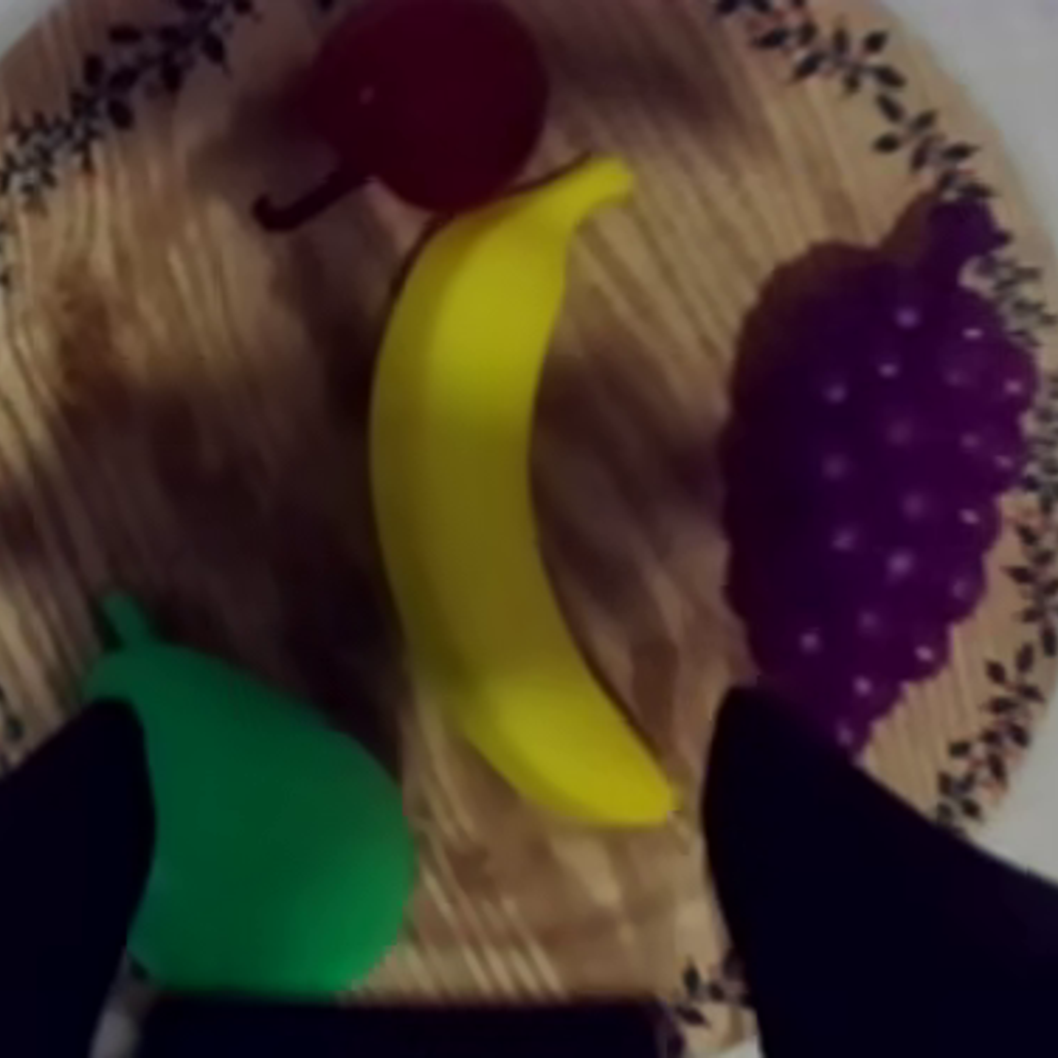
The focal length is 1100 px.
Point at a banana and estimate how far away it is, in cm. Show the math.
Pixel: (496, 659)
Edges: (493, 202), (534, 800)
Size in pixels = √((534 − 493)² + (800 − 202)²) = 599 px
Actual size ≈ 12.3 cm
Depth = focal length × actual size / size in pixels = 1100 × 12.3 / 599 = 22.6 cm
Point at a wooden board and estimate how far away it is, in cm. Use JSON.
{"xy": [102, 412], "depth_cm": 22.1}
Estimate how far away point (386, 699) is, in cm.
24.3
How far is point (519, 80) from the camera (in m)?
0.19
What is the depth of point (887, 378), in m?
0.21
